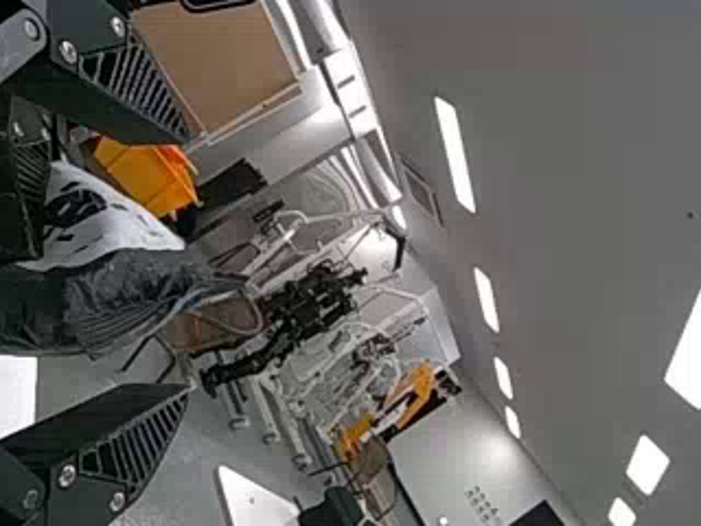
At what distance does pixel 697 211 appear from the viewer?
86.06 inches

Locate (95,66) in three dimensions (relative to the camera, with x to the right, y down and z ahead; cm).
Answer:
(-7.1, -5.5, 13.3)

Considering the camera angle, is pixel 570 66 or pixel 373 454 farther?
pixel 373 454

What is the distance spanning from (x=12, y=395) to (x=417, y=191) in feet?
17.990

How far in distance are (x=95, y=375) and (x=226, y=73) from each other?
2.376 metres

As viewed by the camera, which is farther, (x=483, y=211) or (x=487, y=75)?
(x=483, y=211)

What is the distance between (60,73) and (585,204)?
10.705 ft

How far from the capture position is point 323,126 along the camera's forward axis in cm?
601.1

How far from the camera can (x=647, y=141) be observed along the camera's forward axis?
7.272ft

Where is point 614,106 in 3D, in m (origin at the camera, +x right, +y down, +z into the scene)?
(1.289, -0.766, 2.283)

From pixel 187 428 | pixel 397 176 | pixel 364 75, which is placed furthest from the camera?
pixel 397 176

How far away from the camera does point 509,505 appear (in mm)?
7826

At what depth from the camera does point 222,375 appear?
3313 mm

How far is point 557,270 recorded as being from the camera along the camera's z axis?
3.826 meters

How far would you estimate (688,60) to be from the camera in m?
1.799

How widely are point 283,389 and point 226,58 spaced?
328.0 cm

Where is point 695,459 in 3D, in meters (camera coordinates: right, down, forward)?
(2.626, 1.494, 3.553)

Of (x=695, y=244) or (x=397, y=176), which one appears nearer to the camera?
(x=695, y=244)

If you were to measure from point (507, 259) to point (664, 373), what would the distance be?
1.740m

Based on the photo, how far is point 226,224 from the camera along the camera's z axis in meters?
4.936

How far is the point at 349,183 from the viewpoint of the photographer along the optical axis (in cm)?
502.5

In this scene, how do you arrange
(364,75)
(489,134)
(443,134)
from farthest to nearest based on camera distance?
(364,75)
(443,134)
(489,134)

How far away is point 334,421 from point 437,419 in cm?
350.5
